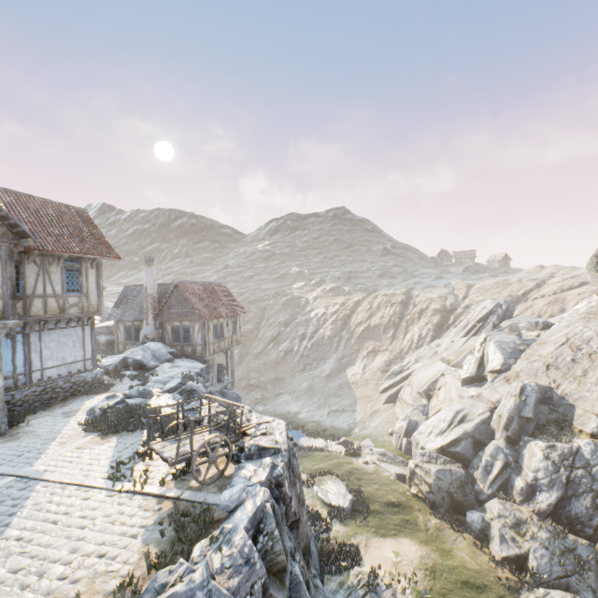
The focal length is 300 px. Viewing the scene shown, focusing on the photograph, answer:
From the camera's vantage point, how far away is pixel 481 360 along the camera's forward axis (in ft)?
84.9

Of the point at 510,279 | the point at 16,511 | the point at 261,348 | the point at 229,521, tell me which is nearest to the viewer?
the point at 229,521

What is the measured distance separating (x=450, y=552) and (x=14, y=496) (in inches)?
690

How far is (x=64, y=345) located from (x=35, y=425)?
14.2ft

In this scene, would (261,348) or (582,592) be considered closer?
(582,592)

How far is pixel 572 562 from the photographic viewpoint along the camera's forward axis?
1308 centimetres

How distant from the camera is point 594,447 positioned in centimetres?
1518

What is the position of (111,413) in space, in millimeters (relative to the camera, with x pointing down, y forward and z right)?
(4375, 11430, -7161)

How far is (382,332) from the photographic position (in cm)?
4862

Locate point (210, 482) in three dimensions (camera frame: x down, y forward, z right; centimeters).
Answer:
(462, 753, -222)

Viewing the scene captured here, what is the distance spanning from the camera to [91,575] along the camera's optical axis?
16.9 ft

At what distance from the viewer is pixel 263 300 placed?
67812mm

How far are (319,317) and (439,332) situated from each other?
2140 centimetres

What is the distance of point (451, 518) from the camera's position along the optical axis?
17.2 meters

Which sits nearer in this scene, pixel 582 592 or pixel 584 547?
pixel 582 592

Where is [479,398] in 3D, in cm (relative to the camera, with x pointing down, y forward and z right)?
(779, 2341, 1415)

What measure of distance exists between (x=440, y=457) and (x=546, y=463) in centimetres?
566

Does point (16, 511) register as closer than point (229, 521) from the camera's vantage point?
No

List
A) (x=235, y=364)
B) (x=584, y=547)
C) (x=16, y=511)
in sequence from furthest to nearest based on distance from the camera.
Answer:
(x=235, y=364) → (x=584, y=547) → (x=16, y=511)

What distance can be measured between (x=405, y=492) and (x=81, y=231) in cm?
2500

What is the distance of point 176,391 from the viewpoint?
1505 cm

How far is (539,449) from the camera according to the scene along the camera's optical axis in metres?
16.8

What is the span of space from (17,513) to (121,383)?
35.6 feet
